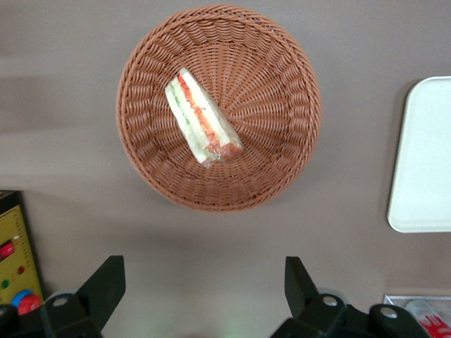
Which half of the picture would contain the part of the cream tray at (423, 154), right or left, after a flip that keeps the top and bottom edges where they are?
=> left
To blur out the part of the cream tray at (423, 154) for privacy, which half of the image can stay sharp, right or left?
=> left
